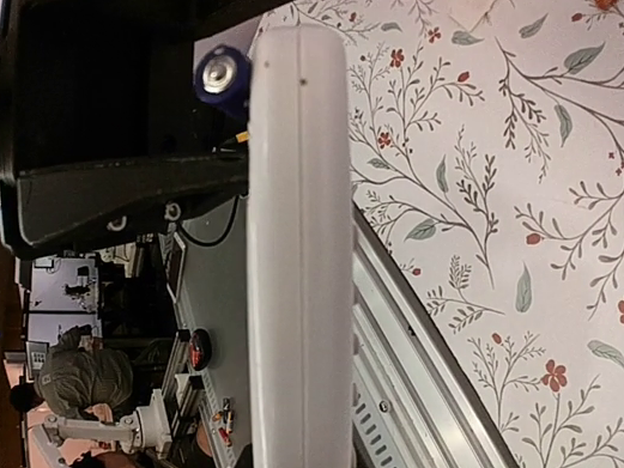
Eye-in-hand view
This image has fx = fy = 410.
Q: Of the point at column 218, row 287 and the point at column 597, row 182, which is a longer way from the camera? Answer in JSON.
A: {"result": "point at column 218, row 287"}
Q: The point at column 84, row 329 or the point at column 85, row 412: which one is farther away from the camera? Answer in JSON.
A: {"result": "point at column 84, row 329"}
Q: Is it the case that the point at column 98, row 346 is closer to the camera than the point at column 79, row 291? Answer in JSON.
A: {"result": true}
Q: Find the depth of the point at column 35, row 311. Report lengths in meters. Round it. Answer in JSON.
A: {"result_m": 3.4}
